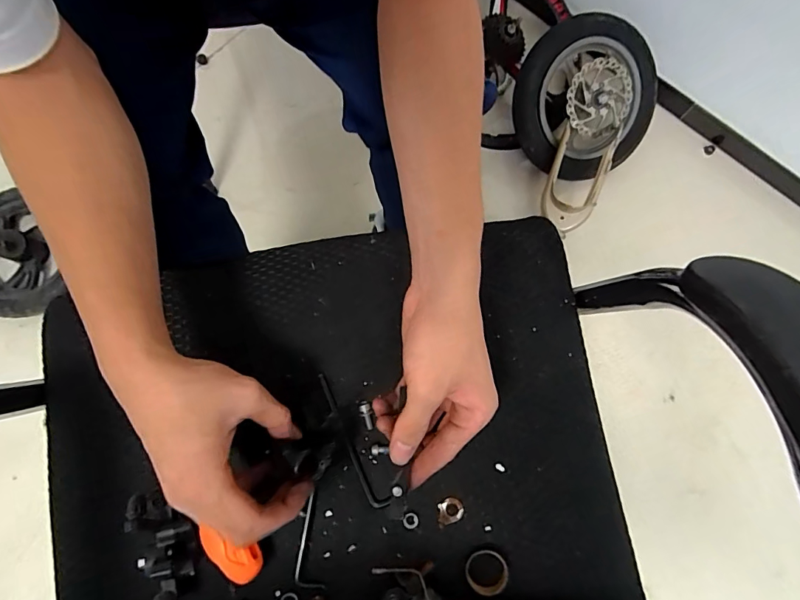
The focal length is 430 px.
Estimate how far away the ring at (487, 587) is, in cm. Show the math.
Edges: (486, 548), (486, 597)
Actual span ≈ 3.8 cm
Span in the image = 597 - 548 = 49 px
Distance from the camera = focal length · actual span / span in the image = 430 · 3.8 / 49 = 33.3 cm
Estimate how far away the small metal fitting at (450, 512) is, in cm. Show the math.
Edges: (450, 497), (450, 524)
Actual span ≈ 2.2 cm
Span in the image = 524 - 497 = 27 px
Distance from the camera = focal length · actual span / span in the image = 430 · 2.2 / 27 = 35.0 cm
